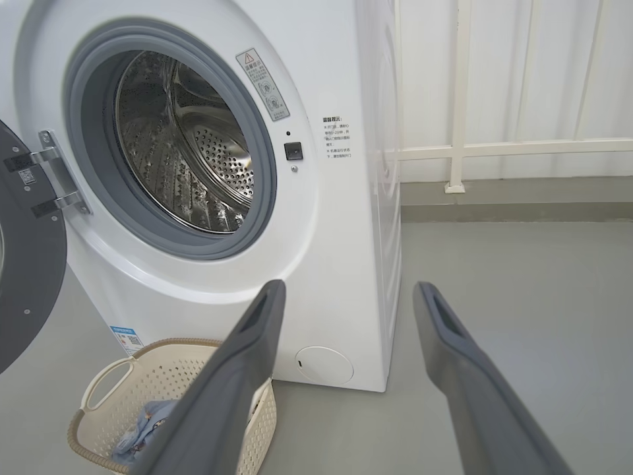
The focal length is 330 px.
From the surface at x=425, y=452 to the white railing @ x=544, y=146 it is 97.9cm.
The distance between the camera and the white railing @ x=544, y=146 comes out to 99.0cm.
Looking through the camera, the surface at x=429, y=216 is about 110.4cm away.
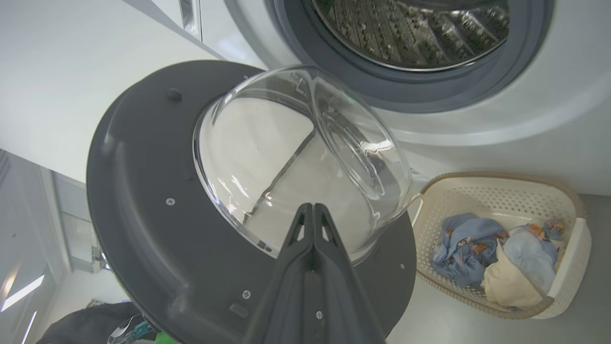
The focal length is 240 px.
From the surface at x=356, y=33 to the surface at x=405, y=71 it is 12.6cm.
The distance between the camera and the surface at x=503, y=135 comes out to 34.6cm.
Looking through the camera, the surface at x=405, y=71 is about 43.0cm away.
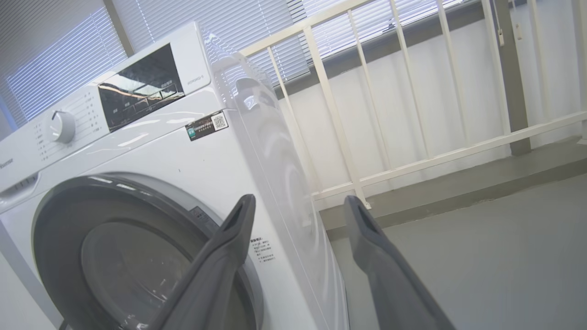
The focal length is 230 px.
From the dial @ x=60, y=126 to the dark control panel @ x=138, y=98 it is 16.6cm.
The distance between the camera and the surface at x=332, y=179 comes out to 115.9cm.
Looking through the camera, the dark control panel @ x=138, y=98 is about 34.8cm away.
